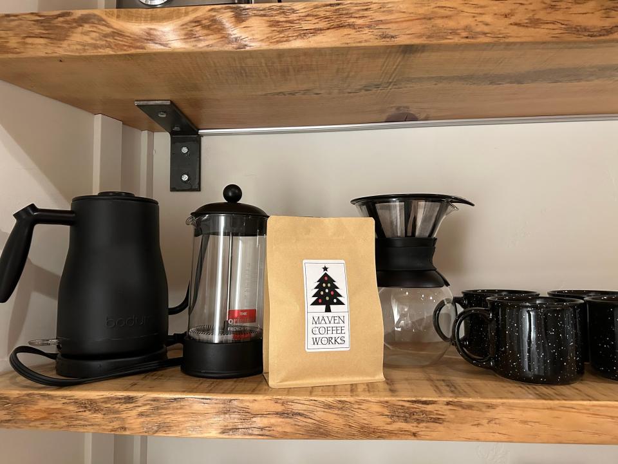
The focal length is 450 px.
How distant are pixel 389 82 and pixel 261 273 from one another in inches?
14.1

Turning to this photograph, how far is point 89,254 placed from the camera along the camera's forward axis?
0.64 metres

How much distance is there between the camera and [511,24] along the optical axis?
55 cm

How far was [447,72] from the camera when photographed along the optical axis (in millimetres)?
656

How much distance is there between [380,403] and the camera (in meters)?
0.54

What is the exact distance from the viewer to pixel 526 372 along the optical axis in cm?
59

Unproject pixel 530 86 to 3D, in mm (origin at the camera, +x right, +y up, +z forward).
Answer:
(353, 233, 715)

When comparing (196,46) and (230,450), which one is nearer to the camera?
(196,46)

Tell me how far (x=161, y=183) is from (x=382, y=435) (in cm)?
68

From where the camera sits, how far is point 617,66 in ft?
2.10

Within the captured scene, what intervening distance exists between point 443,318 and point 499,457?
0.39m

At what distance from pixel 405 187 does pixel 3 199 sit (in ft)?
2.27

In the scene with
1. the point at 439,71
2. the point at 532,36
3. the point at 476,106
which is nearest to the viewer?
the point at 532,36

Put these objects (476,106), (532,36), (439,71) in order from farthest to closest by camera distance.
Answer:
(476,106)
(439,71)
(532,36)

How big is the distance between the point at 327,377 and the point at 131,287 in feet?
1.00

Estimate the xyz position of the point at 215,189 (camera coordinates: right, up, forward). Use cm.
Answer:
(-20, 9, 94)

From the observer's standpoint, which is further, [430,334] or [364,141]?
[364,141]

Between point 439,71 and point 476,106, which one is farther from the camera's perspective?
point 476,106

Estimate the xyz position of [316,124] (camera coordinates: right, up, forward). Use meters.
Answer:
(0.02, 0.22, 0.91)

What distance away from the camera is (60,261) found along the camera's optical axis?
76cm

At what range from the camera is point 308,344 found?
1.98 ft

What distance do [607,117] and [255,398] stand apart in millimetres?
844

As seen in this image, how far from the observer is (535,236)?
885 millimetres
